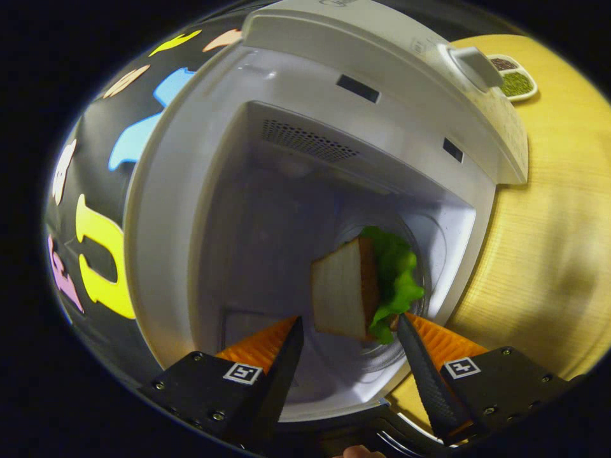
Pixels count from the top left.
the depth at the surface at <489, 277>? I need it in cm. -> 12.4
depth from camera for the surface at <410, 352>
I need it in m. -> 0.088
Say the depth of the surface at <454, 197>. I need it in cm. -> 11.1
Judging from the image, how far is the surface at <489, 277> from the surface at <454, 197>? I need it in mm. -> 102
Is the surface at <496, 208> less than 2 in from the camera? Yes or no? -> no
